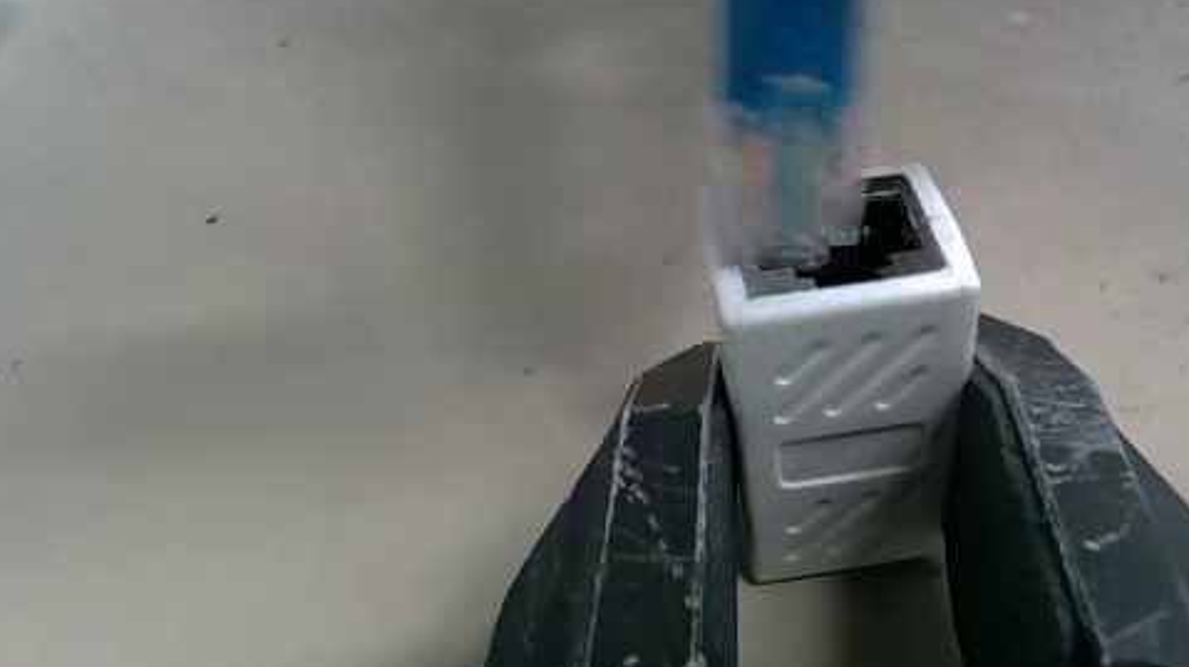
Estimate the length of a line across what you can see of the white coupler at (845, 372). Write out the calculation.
Actual size ≈ 2.0 cm
Edges: (728, 389), (971, 355)
Apparent size = √((971 - 728)² + (389 - 355)²) = 245 px
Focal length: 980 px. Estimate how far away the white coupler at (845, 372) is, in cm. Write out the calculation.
Distance from the camera = focal length × actual size / apparent size = 980 × 2.0 / 245 = 8.0 cm
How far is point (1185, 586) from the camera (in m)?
0.061
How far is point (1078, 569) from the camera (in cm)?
6.2
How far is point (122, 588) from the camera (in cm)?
9.5
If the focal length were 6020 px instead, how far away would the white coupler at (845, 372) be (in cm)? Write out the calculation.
Distance from the camera = focal length × actual size / apparent size = 6020 × 2.0 / 245 = 49.1 cm
